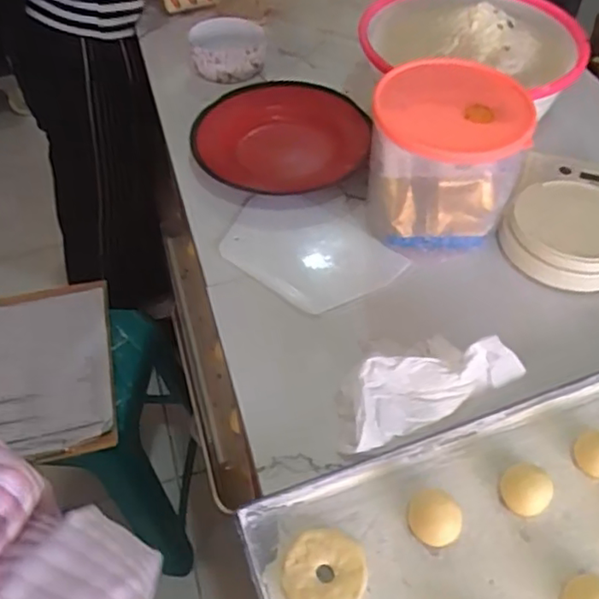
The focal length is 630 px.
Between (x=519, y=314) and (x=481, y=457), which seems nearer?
(x=481, y=457)

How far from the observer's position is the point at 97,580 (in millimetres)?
315

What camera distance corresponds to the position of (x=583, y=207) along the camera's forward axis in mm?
617

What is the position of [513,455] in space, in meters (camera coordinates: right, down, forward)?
(0.178, 0.130, 0.506)

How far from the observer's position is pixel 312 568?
17.58 inches

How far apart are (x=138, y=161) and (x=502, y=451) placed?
100.9cm

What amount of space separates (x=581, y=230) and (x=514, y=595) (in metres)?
0.346

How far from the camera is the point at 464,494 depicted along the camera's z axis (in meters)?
0.485

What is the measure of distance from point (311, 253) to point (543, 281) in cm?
24.3

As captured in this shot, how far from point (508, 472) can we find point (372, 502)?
11.1cm

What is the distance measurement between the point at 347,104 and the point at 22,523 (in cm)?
62.0

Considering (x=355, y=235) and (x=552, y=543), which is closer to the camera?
(x=552, y=543)

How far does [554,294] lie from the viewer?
61.4cm

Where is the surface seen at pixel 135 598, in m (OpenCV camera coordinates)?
(-0.084, 0.153, 0.318)

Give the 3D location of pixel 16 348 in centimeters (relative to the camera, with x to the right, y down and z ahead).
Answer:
(-46.2, 8.0, 104.3)

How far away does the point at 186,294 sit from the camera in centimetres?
86.9

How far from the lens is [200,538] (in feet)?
3.970

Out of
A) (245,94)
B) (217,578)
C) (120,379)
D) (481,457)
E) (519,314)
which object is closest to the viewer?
(481,457)

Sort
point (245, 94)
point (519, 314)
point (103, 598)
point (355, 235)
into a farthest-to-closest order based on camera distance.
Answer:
1. point (245, 94)
2. point (355, 235)
3. point (519, 314)
4. point (103, 598)

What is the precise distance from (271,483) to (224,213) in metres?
0.320

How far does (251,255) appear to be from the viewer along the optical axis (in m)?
0.682

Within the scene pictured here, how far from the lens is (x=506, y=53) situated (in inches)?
27.63
